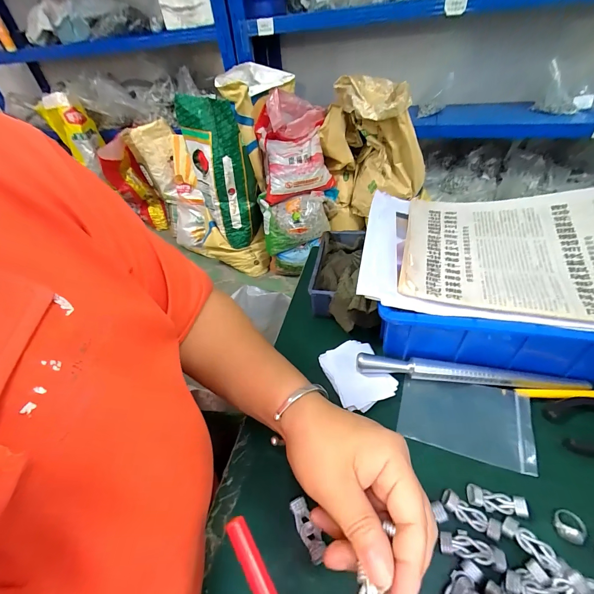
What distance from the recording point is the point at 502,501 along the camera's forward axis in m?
0.263

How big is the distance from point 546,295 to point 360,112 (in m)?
1.118

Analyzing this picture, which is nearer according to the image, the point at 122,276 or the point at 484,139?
the point at 122,276

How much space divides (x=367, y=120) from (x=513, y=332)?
3.784 feet

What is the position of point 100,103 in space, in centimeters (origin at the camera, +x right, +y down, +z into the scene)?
(-141.0, -138.7, 220.5)

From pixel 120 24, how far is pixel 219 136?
146.3 cm

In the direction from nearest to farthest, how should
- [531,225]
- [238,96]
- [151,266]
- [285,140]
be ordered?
1. [151,266]
2. [531,225]
3. [238,96]
4. [285,140]

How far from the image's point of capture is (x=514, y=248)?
34.8 cm

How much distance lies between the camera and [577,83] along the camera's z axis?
126.6 cm

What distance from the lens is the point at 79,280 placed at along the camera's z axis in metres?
0.161

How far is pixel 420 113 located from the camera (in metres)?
1.417

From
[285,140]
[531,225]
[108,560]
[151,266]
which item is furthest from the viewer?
[285,140]

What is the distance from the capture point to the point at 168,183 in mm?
1958

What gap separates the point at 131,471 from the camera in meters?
0.166

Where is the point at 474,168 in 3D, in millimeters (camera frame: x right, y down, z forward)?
(880, -638, 1522)

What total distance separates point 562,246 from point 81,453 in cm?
45.3

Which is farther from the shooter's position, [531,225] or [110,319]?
[531,225]

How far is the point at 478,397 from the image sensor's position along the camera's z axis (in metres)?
0.330

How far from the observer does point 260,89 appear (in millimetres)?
1557

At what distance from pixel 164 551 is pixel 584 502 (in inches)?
12.92

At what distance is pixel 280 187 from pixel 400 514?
1.403 meters

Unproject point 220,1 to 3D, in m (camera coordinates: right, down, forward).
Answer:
(-0.484, -1.876, 1.952)
